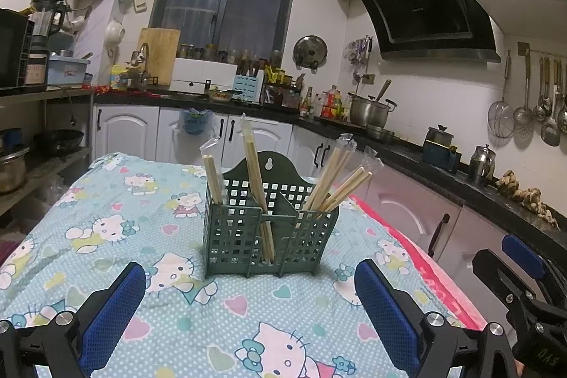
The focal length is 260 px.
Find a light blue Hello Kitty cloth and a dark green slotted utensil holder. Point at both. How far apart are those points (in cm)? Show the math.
Light blue Hello Kitty cloth: at (220, 366), depth: about 20.7 cm
Dark green slotted utensil holder: at (231, 232), depth: about 31.8 cm
Gap in the image plane: about 11.8 cm
Depth gap = 31.8 - 20.7 = 11.1 cm
Distance = sqrt(gap in the image plane^2 + depth gap^2) = sqrt(11.8^2 + 11.1^2) = 16.2 cm
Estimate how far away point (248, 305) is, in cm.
29.5
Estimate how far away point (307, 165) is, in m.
1.354
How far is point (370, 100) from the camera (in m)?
1.168
